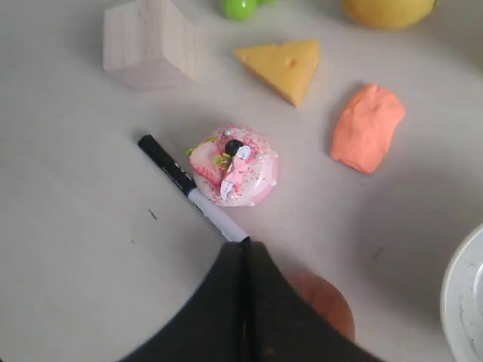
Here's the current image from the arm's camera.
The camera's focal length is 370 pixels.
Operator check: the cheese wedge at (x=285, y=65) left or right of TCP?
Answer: Right, that's it.
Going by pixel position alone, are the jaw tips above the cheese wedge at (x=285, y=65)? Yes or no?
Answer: No.
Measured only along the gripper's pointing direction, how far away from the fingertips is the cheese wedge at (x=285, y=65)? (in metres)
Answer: 0.22 m along the approach axis.
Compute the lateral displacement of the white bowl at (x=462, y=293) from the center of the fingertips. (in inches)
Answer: Roughly 6 in to the right for the white bowl at (x=462, y=293).
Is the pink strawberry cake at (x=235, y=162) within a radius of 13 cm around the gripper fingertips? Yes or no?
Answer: No
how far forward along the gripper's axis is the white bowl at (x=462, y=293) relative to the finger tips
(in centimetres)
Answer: 10 cm along the approach axis.
